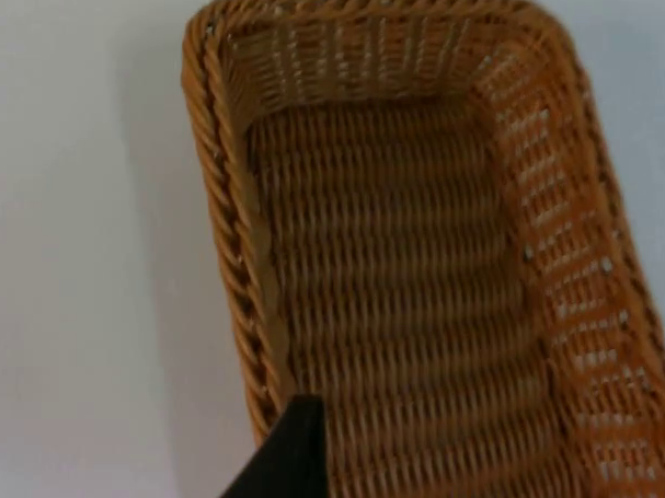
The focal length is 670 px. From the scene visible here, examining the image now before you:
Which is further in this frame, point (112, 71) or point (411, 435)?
point (112, 71)

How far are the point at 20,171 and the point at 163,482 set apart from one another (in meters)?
0.151

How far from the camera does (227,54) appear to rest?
29.0cm

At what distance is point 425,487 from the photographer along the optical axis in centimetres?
29.5

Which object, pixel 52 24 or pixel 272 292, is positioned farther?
pixel 52 24

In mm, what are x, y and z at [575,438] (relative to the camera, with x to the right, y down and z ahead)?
(115, 90, 318)

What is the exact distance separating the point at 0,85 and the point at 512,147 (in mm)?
251

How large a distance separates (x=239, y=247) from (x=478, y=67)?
0.565 feet

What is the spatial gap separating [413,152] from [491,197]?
4.7 centimetres

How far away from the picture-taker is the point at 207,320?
0.306 metres

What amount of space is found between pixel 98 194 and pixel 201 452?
125 millimetres

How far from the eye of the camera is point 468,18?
321 mm

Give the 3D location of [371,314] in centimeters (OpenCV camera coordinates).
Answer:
(1.8, 3.1, 31.3)

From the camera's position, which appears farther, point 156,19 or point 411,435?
point 156,19

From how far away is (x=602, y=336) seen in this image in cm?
30.5

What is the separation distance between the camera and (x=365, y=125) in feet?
1.142

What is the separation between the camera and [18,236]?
0.297 metres

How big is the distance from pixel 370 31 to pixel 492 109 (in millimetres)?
85

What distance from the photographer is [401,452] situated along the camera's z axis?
11.66 inches

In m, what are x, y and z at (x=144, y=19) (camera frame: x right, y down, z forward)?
(-0.095, -0.117, 0.346)

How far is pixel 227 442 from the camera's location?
29.1 centimetres
